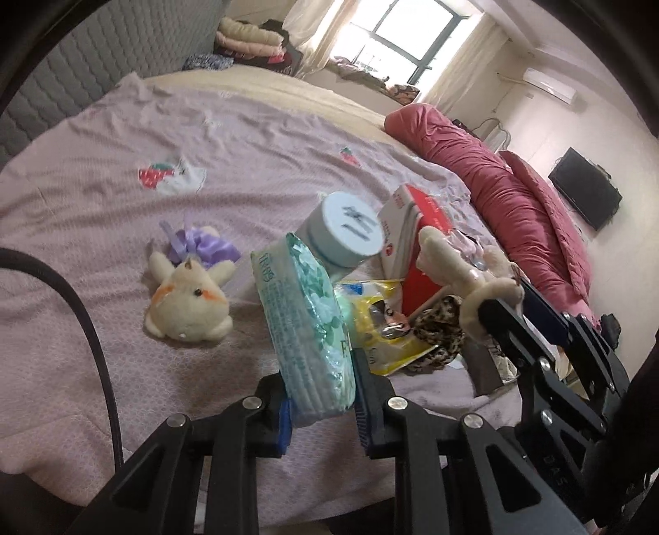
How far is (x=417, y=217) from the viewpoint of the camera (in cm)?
26.4

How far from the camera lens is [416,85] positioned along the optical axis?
2603 millimetres

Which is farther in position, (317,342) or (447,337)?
(447,337)

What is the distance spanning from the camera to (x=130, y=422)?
0.101m

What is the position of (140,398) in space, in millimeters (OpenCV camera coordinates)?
(-113, 68, 112)

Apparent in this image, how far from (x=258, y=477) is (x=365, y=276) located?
226 millimetres

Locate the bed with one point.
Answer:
[103,198]

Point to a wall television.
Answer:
(585, 187)

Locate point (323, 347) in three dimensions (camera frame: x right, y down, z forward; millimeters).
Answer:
(-1, 21, 86)

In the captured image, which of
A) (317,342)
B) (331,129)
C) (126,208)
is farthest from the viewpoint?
(331,129)

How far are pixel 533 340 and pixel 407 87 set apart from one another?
10.894ft

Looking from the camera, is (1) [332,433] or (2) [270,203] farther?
(2) [270,203]

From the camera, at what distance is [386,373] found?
0.196m

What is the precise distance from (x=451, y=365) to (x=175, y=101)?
2.204ft

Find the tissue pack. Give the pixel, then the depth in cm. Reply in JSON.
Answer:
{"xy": [303, 329], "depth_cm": 8.8}

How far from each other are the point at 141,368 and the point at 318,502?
0.151 metres

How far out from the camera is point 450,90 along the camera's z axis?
211.2cm

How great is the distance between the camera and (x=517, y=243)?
692 millimetres

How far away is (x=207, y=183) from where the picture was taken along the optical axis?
26.1cm

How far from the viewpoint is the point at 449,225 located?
0.285 metres
